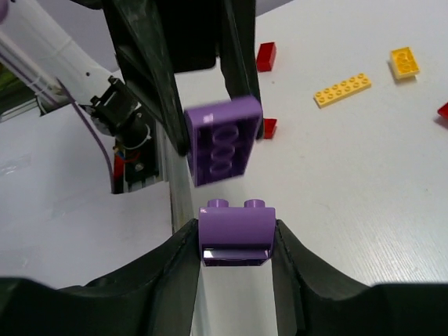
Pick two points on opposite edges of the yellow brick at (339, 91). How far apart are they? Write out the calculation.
Real span ≈ 10.0 cm
Endpoints: (315, 102), (368, 78)
Span in pixels = √((368 - 315)² + (102 - 78)²) = 58 px
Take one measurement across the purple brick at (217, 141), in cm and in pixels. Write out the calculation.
Real span ≈ 3.2 cm
Endpoints: (191, 147), (256, 133)
Span in pixels = √((256 - 191)² + (147 - 133)²) = 66 px
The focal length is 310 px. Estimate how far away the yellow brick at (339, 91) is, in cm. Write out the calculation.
Distance from the camera = focal length · real span / span in pixels = 310 · 10.0 / 58 = 53.4 cm
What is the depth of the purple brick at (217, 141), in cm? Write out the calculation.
Distance from the camera = focal length · real span / span in pixels = 310 · 3.2 / 66 = 15.0 cm
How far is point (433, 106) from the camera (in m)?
0.48
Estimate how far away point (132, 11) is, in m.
0.14
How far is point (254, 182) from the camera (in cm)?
51.5
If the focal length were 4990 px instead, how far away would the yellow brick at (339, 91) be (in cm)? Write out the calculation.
Distance from the camera = focal length · real span / span in pixels = 4990 · 10.0 / 58 = 860.3 cm
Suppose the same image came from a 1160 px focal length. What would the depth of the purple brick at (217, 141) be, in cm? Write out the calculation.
Distance from the camera = focal length · real span / span in pixels = 1160 · 3.2 / 66 = 56.2 cm
